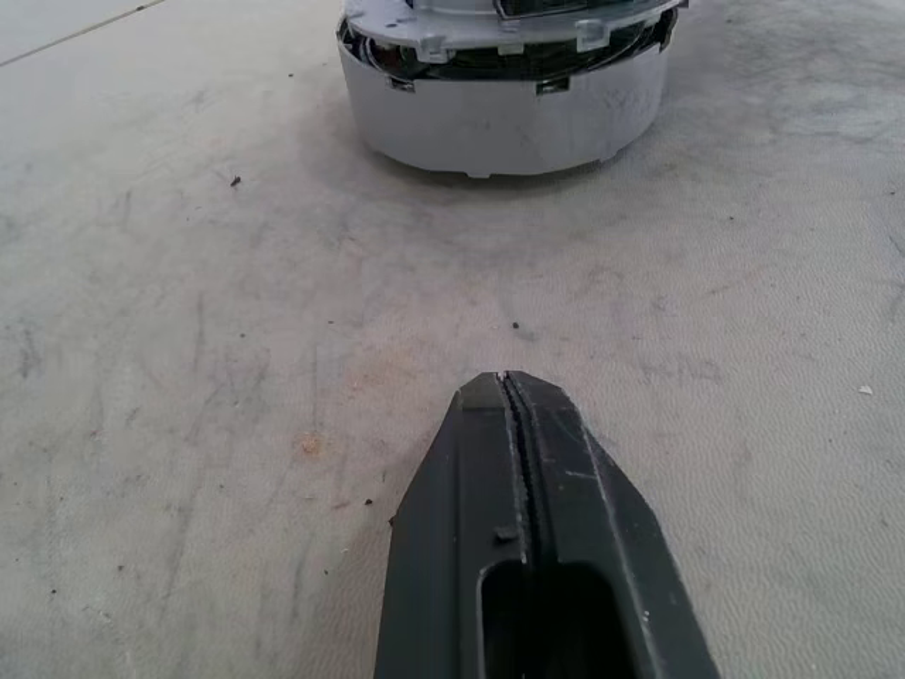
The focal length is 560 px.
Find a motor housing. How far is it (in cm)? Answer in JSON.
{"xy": [504, 112], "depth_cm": 12.1}
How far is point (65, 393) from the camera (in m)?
0.10
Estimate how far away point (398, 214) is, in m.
0.13
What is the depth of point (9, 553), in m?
0.08
